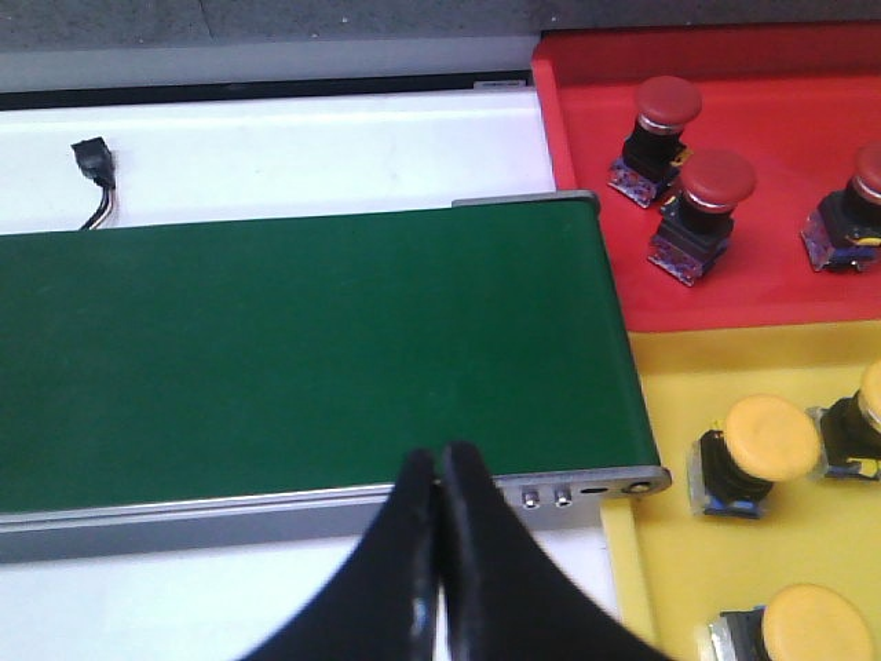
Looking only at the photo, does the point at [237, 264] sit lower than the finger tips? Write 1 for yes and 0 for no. 0
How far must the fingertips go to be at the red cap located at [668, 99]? 338mm
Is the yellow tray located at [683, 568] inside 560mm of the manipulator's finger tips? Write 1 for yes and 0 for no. 1
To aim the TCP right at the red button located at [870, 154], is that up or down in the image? Up
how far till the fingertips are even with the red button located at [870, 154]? 272mm
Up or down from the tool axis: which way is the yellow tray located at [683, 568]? Down
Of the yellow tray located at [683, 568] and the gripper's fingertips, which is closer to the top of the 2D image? The gripper's fingertips
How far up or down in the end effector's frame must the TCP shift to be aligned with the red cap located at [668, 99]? Up: 49mm
